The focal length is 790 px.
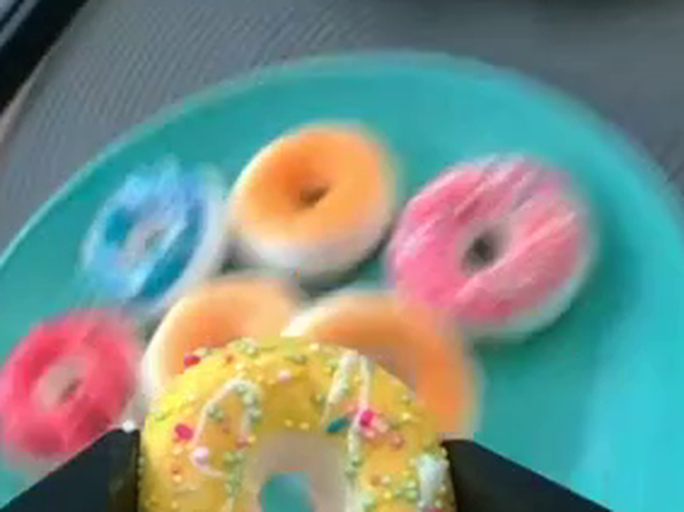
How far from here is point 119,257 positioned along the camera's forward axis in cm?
22.2

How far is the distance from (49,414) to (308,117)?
0.116 m

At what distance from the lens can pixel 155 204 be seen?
22.6 centimetres

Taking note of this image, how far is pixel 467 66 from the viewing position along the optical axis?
0.262 m

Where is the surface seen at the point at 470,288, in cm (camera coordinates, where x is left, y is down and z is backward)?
(-2.9, 0.8, -18.9)

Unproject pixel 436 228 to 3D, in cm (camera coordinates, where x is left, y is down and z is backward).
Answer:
(-2.2, -0.6, -20.0)

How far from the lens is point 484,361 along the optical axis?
19.7 cm

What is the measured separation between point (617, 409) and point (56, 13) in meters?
0.283

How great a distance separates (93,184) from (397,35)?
11.6 cm

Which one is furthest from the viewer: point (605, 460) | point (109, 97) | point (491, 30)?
point (109, 97)

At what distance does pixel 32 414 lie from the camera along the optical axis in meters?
0.199

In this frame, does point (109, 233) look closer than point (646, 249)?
No

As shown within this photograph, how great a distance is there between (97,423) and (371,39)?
16.2cm

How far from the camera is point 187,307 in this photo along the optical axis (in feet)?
0.675

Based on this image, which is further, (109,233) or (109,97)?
(109,97)

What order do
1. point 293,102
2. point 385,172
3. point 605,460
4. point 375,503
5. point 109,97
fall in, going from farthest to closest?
1. point 109,97
2. point 293,102
3. point 385,172
4. point 605,460
5. point 375,503

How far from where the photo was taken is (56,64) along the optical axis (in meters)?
0.327

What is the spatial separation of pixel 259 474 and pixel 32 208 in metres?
0.215

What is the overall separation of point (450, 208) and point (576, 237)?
0.030m

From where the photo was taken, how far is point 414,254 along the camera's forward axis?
0.652ft

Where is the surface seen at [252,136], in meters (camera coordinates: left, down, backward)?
(0.029, -0.037, -0.247)

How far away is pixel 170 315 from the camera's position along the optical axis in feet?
0.681
